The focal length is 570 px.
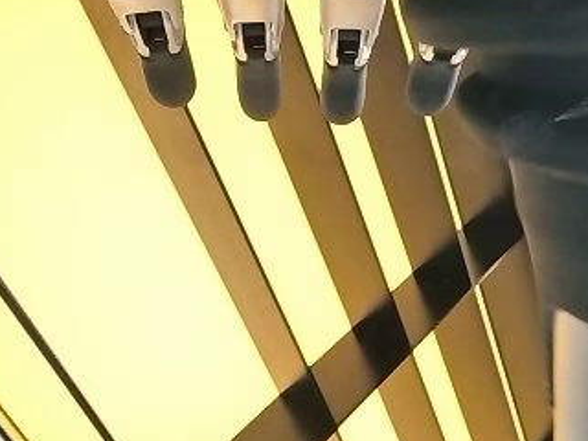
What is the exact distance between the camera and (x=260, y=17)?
148mm

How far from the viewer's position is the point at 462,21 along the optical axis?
66mm

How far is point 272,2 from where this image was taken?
143 mm

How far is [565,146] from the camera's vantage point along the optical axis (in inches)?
2.64

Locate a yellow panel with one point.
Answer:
[41, 256]

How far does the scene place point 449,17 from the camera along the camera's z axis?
6.7 centimetres

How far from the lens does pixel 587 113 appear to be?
0.06 metres
